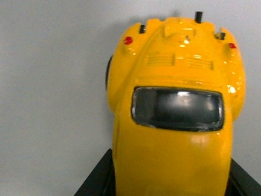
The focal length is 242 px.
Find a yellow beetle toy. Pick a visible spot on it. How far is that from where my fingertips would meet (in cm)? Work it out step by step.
Where the fingertips would meet: pixel (159, 150), depth: about 10.2 cm
Yellow beetle toy: pixel (172, 149), depth: about 6.7 cm
Ahead = object depth - fingertip depth = 6.7 - 10.2 = -3.5 cm
Right of the fingertips: about 0.1 cm
Down from the fingertips: about -0.7 cm
Straight-line distance = sqrt(ahead^2 + right^2 + down^2) = sqrt((-3.5)^2 + 0.1^2 + (-0.7)^2) = 3.6 cm
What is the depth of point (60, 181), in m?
0.15
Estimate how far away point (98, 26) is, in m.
0.10
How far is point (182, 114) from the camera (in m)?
0.07
